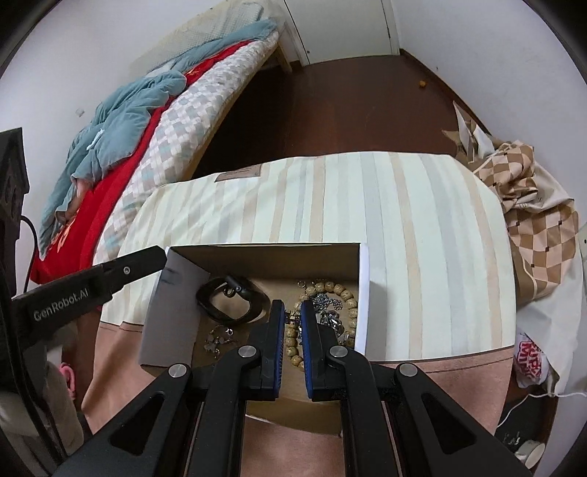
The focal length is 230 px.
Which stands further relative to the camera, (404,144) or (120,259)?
(404,144)

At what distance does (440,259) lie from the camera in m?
0.18

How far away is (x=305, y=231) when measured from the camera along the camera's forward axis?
23.8 centimetres

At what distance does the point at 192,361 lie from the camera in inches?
8.19

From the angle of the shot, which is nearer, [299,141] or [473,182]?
[473,182]

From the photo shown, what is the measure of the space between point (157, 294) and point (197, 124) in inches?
21.16

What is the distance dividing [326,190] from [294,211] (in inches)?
1.75

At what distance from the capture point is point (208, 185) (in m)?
0.32

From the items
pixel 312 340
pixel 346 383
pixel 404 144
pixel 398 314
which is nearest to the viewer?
pixel 346 383

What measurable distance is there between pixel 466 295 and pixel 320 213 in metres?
0.17

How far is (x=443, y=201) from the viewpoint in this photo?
0.19 m

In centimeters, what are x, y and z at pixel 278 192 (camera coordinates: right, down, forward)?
(-1.6, -7.0, 27.0)

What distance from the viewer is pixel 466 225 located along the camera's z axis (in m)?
0.17

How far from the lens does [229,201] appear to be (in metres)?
0.29

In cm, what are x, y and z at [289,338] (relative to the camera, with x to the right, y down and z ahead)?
(-0.2, 7.7, 18.6)

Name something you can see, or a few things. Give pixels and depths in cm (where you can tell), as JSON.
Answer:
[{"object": "silver chain", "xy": [329, 320]}, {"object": "wooden bead bracelet", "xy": [343, 292]}, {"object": "black band", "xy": [229, 298]}, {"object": "open cardboard box", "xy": [361, 293], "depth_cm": 12.2}, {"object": "small earring", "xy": [292, 315], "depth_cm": 19.8}, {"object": "striped cloth", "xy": [403, 227], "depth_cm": 20.3}]

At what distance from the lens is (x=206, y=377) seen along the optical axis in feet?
0.22

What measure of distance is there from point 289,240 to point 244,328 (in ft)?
0.34
